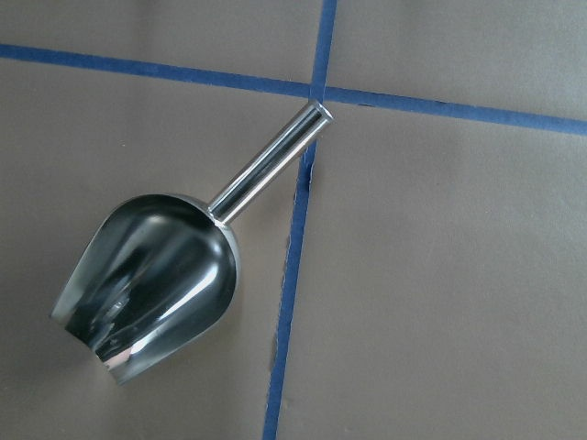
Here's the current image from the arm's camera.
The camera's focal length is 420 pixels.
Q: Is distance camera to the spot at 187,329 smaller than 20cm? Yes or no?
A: no
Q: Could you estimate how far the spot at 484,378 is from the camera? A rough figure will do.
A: 32cm
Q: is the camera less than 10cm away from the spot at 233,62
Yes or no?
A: no
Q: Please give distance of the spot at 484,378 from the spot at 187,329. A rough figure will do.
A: 22cm
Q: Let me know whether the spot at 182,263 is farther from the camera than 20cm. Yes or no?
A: yes
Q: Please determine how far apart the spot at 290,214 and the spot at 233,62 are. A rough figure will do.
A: 12cm
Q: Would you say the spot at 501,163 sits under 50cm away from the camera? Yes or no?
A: yes
